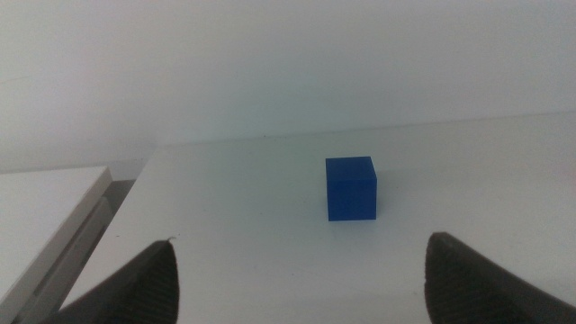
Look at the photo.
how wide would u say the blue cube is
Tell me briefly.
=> roughly 49 mm
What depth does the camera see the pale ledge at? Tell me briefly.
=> 502 mm from the camera.
